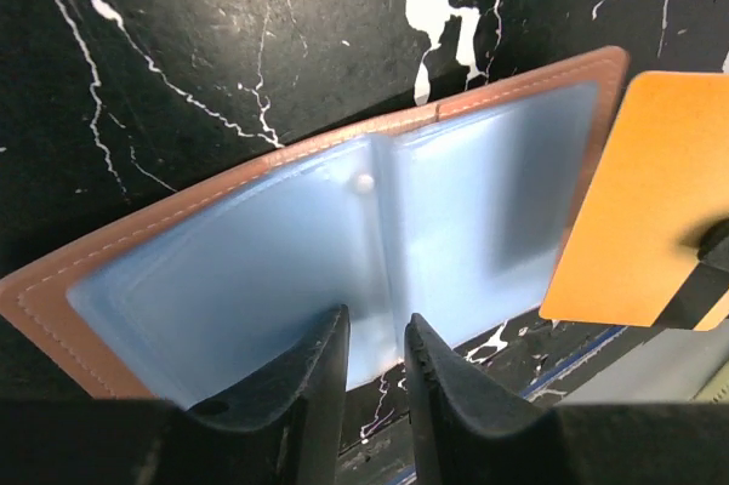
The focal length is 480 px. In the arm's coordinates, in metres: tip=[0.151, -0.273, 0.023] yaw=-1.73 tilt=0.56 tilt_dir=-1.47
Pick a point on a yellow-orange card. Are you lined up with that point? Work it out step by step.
Yellow-orange card: pixel (685, 164)
Going straight down, the gripper lands at: (373, 318)
Offset right in the picture ≈ 0.053 m
Offset up in the picture ≈ 0.061 m
Picture right, in the arm's axes = (cos(yaw), sin(yaw)) = (cos(-1.73), sin(-1.73)) = (-0.159, -0.987)
Picture up, in the arm's axes = (-sin(yaw), cos(yaw)) = (0.987, -0.159)
Move = offset right * picture right + offset up * picture up = 0.053 * (-0.159, -0.987) + 0.061 * (0.987, -0.159) = (0.052, -0.062) m
Goal = tip + move = (0.151, -0.273) + (0.052, -0.062) = (0.203, -0.335) m
Distance to move = sqrt(0.052^2 + (-0.062)^2) = 0.081 m
Lined up (within 0.02 m)? 0.081 >= 0.02, so no
